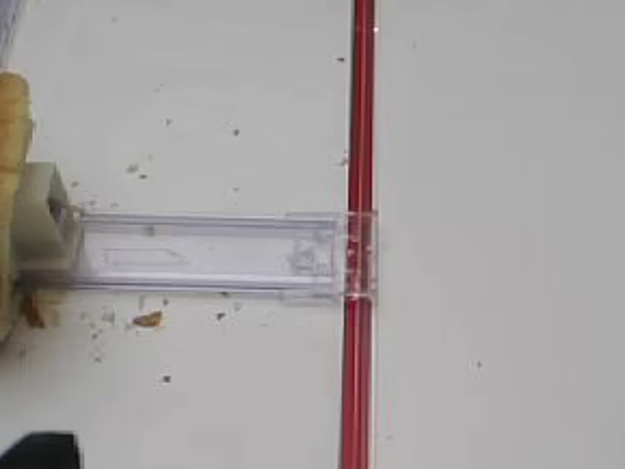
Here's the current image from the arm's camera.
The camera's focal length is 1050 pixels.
<question>The spot at pixel (11, 24) to the spot at pixel (513, 171), how far (millimeters)? Just the number.</question>
<answer>236</answer>
<question>Hey, which is nearer the camera, the spot at pixel (98, 208) or the spot at pixel (427, 9)?</question>
<answer>spot at pixel (98, 208)</answer>
<question>how far away is the spot at pixel (450, 29) from the camera in this shot
In millimeters, please. Just the number.</question>
<answer>488</answer>
